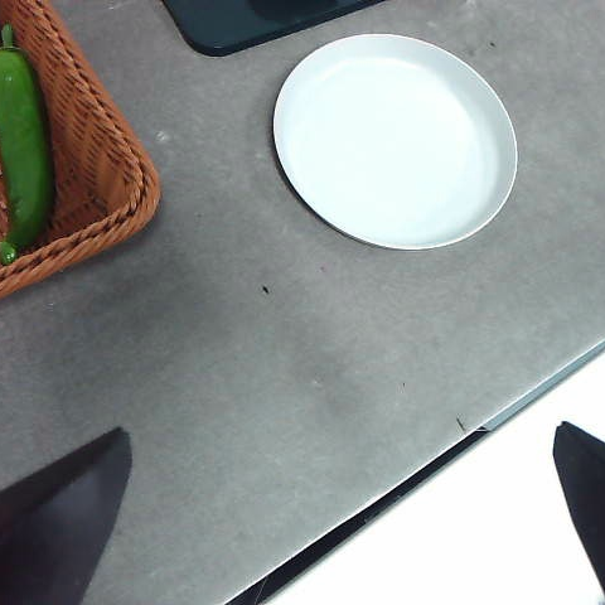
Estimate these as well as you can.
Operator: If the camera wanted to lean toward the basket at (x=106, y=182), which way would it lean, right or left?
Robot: left
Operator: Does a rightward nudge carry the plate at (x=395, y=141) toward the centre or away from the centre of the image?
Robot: away from the centre
